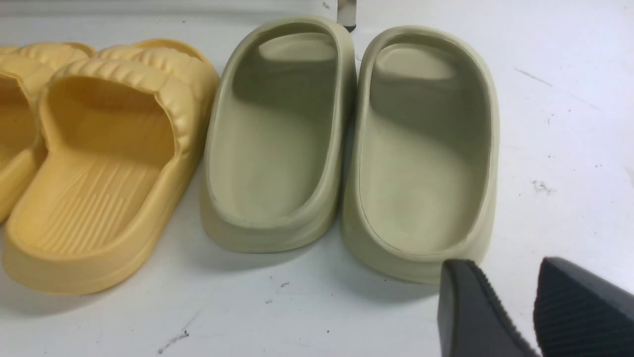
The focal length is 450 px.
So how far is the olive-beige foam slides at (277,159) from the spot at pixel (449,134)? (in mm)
123mm
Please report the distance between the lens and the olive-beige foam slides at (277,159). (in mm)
317mm
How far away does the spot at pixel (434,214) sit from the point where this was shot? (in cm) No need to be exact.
28cm
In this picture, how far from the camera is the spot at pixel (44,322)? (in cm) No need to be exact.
27cm
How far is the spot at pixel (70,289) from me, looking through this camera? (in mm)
272mm
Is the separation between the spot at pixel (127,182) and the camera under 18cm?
no
